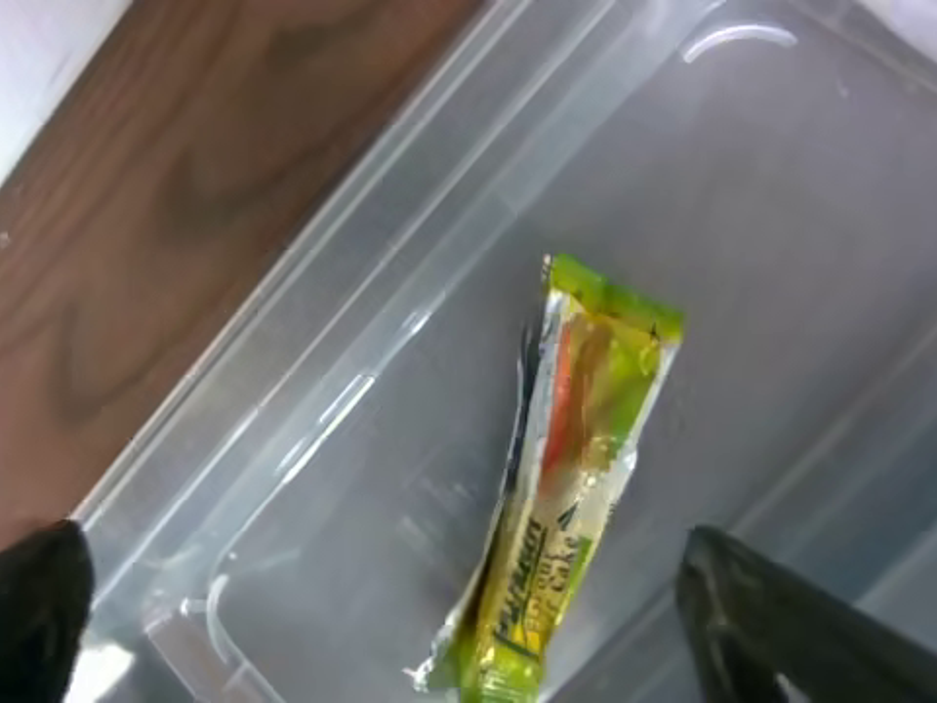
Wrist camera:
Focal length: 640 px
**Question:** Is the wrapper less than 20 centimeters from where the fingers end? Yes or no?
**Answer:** Yes.

